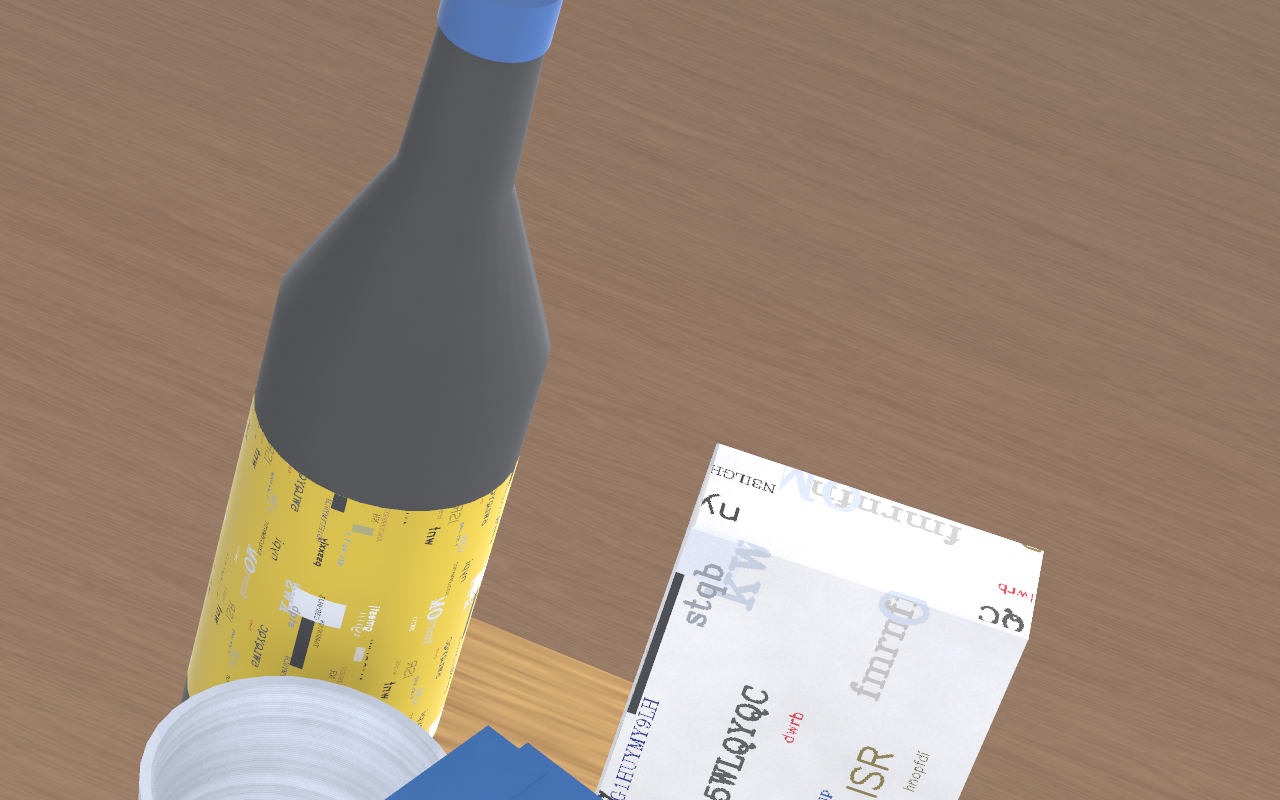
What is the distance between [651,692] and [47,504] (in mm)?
1451

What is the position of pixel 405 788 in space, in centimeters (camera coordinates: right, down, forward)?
(-5.0, 8.3, 77.0)

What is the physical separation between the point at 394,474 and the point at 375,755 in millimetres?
86

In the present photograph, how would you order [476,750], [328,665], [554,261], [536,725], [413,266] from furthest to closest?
1. [554,261]
2. [536,725]
3. [328,665]
4. [413,266]
5. [476,750]

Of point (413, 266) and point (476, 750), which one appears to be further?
point (413, 266)

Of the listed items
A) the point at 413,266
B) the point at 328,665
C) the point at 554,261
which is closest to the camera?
the point at 413,266

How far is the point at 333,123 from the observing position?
2790 millimetres

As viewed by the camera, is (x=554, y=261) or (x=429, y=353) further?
(x=554, y=261)

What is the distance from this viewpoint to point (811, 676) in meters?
0.970

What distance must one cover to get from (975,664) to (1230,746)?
157.8 cm

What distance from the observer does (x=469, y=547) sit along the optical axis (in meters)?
1.002

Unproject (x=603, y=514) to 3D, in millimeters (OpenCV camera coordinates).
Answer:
(-26, 80, 2515)

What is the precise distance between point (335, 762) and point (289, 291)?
13.6 centimetres

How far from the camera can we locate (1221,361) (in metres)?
2.844

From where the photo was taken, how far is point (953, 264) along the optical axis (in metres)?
2.854

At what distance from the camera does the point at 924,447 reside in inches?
104.89

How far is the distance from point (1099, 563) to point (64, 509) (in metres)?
0.752

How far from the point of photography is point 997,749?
243.1cm

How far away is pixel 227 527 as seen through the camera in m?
1.020

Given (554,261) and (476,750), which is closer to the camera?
(476,750)

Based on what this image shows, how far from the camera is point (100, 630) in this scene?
7.559 feet

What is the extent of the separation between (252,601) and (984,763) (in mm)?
1457

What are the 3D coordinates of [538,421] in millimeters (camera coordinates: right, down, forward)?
(-73, 15, 2575)
